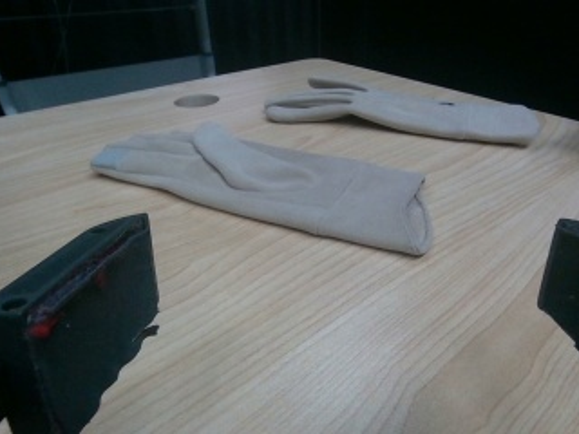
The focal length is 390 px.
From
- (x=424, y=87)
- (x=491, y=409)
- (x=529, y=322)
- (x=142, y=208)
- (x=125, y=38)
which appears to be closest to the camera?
(x=491, y=409)

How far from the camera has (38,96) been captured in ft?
3.836

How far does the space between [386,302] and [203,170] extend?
6.96 inches

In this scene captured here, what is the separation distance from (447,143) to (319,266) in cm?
19.3

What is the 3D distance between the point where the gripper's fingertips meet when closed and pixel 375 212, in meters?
0.135

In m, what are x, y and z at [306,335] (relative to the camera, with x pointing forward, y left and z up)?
(0.165, -0.007, -0.050)

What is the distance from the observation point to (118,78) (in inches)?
48.32

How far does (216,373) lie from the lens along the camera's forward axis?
0.497ft

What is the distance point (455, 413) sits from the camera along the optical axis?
13.3cm

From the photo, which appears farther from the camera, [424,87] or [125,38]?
[125,38]

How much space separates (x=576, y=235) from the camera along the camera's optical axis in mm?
77

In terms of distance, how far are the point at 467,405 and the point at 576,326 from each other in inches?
2.87

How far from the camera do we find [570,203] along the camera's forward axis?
9.58 inches

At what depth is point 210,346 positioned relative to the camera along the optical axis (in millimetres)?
163

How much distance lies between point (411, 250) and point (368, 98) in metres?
0.206

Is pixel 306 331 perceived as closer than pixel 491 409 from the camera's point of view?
No

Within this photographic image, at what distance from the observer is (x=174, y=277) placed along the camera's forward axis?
0.653 feet

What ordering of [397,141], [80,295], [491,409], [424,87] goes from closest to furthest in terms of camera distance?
[80,295], [491,409], [397,141], [424,87]

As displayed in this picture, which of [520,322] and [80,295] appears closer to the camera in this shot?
[80,295]

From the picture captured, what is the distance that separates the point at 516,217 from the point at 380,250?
9.3 cm

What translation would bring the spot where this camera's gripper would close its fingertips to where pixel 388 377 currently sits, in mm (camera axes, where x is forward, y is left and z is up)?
(34, -21, -53)

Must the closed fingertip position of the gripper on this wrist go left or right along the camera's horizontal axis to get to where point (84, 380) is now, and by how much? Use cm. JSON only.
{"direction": "left", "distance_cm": 5.0}

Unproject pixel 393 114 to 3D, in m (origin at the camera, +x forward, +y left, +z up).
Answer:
(0.347, -0.093, 0.091)

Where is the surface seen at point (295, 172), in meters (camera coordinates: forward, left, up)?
(0.288, -0.005, 0.032)

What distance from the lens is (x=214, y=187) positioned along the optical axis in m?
0.280

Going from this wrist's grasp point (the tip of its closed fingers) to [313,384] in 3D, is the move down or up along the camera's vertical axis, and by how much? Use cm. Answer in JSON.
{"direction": "down", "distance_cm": 5.5}

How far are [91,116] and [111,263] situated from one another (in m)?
0.394
